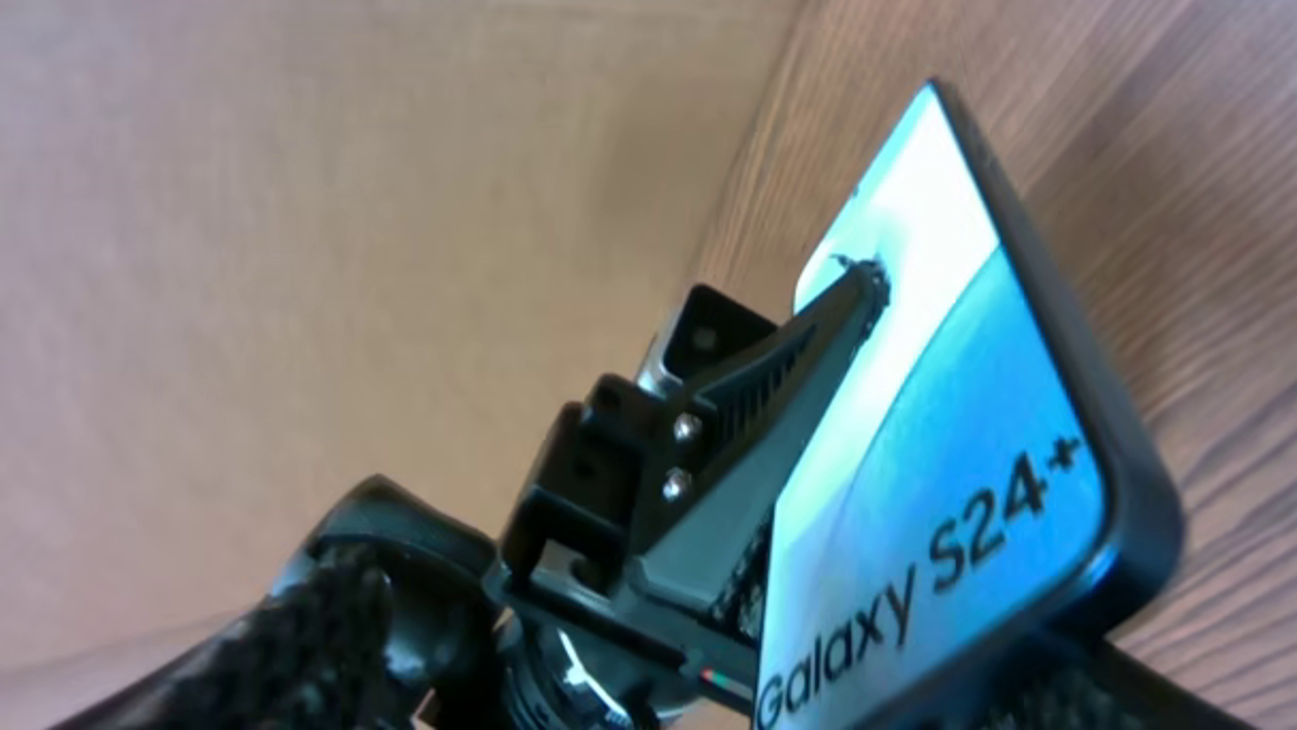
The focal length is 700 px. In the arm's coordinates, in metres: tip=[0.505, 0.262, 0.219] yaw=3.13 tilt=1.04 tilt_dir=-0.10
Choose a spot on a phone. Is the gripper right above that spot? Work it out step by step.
Phone: at (978, 506)
Where the gripper would land: (854, 526)
Gap right in the image ≈ 0.023 m
Gap up in the image ≈ 0.018 m
Image right, in the arm's axes = (cos(yaw), sin(yaw)) = (cos(3.13), sin(3.13)) = (-1.000, 0.012)
Image up, in the arm's axes = (-sin(yaw), cos(yaw)) = (-0.012, -1.000)
Move = gap right × image right + gap up × image up = 0.023 × (-1.000, 0.012) + 0.018 × (-0.012, -1.000) = (-0.023, -0.018) m
Target = tip + move = (0.505, 0.262) + (-0.023, -0.018) = (0.482, 0.244) m
Distance to move = √((-0.023)² + (-0.018)²) = 0.029 m
Lined up (within 0.02 m)? 0.029 ≥ 0.02, so no
